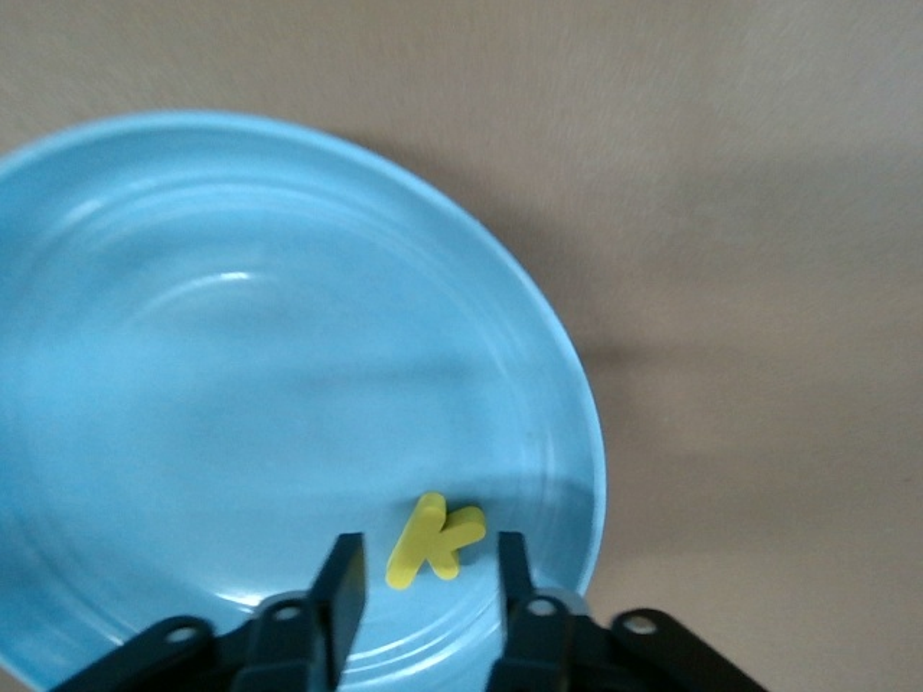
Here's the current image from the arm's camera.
shift to point the gripper at the blue plate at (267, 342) (millimeters) ... 47 left, then 65 up
